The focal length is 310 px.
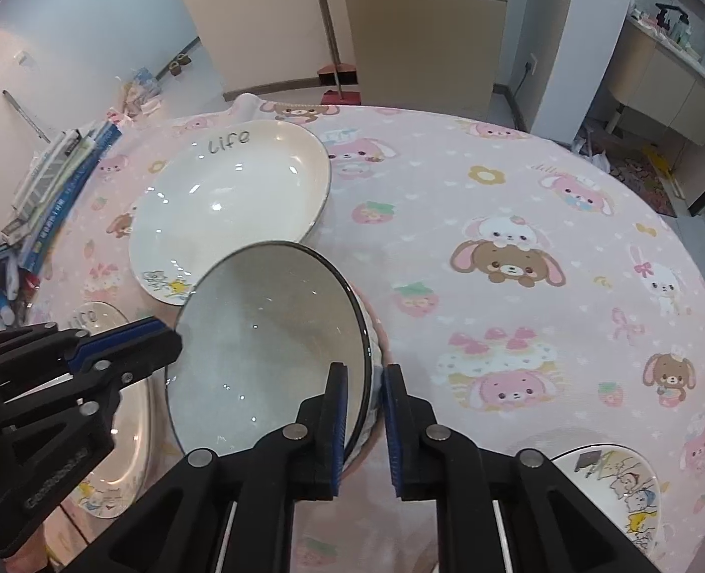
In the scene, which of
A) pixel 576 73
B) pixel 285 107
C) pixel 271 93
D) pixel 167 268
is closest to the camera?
pixel 167 268

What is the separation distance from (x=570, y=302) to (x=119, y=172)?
22.29 inches

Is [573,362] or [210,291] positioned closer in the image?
[210,291]

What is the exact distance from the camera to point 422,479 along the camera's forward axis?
0.210 feet

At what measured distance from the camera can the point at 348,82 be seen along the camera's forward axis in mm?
1232

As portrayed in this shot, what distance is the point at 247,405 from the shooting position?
0.15 meters

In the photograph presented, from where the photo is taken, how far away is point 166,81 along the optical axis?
202.2 centimetres

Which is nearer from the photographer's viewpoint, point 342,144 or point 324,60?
point 342,144

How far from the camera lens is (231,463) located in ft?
0.22

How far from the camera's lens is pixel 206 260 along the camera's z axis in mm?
248

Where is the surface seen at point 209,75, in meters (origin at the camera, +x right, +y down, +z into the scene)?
(-1.151, -1.692, 1.850)

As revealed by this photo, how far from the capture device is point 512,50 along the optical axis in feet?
3.49

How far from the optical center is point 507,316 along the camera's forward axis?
8.01 inches

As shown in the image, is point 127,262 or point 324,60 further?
point 324,60

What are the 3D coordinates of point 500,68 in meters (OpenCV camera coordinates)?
(0.770, -1.161, 1.196)

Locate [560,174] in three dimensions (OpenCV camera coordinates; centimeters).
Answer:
(21.2, -11.7, 24.9)

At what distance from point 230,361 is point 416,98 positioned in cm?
120.9

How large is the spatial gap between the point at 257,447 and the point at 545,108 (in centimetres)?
146.8

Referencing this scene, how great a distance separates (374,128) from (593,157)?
1.52 meters

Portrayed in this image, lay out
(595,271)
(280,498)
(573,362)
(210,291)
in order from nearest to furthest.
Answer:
1. (280,498)
2. (210,291)
3. (573,362)
4. (595,271)

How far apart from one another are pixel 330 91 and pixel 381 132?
1.36 metres

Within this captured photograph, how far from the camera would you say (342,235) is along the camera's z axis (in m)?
0.24

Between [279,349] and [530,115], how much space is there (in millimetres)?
1484
